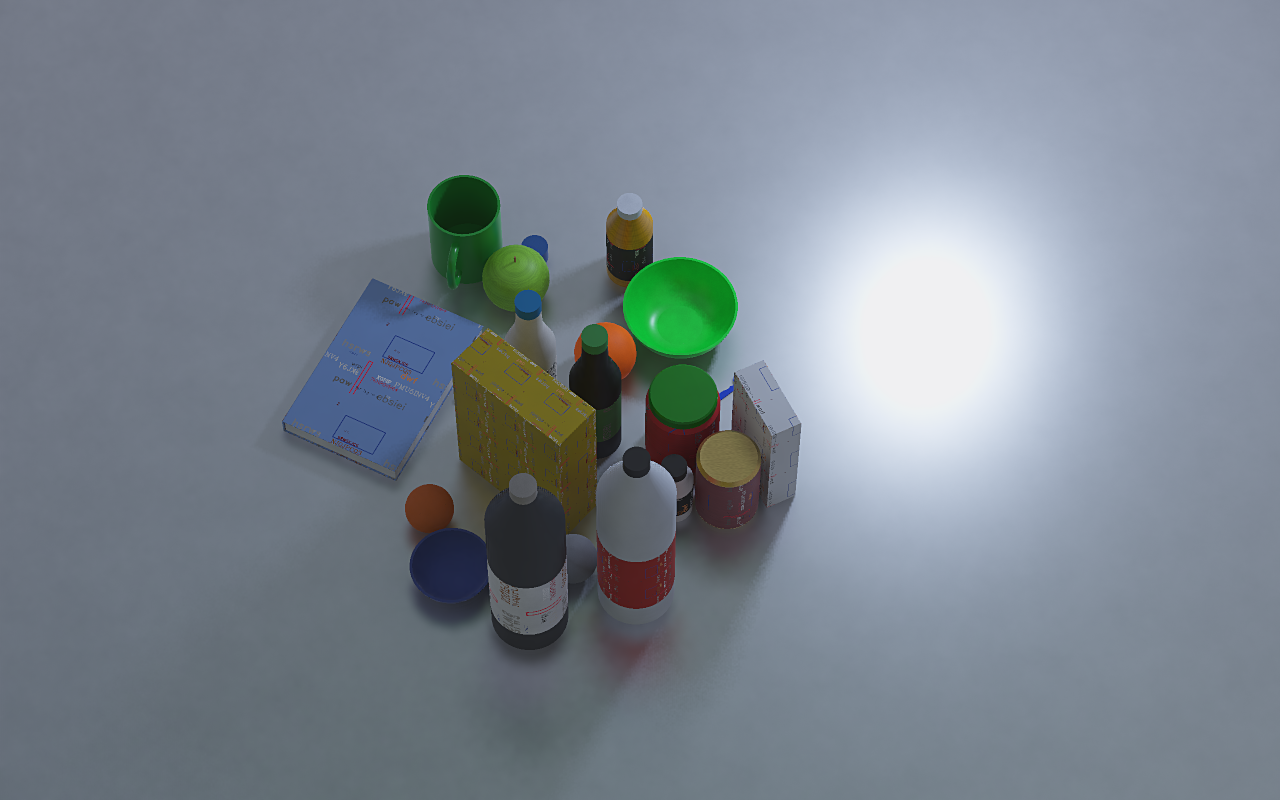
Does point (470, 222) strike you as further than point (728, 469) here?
Yes

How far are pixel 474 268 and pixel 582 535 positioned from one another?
36.9cm

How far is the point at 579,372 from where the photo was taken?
3.963 meters

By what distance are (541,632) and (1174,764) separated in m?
0.722

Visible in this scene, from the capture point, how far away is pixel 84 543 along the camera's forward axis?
159.01 inches

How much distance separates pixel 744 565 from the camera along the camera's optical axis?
4.027m

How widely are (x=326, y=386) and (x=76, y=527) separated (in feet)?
1.095

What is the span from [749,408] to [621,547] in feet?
0.804

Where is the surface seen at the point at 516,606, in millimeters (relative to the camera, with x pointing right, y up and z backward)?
(-137, -229, -3880)

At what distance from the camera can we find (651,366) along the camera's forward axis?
415.9 cm

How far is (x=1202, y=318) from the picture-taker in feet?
13.761

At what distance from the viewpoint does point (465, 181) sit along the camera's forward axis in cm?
417.3

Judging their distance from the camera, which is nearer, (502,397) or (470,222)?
(502,397)

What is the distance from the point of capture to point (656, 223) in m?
4.259

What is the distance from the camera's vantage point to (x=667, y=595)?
3966mm

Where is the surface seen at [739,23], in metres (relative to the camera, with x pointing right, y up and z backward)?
(0.125, 0.474, -4.408)
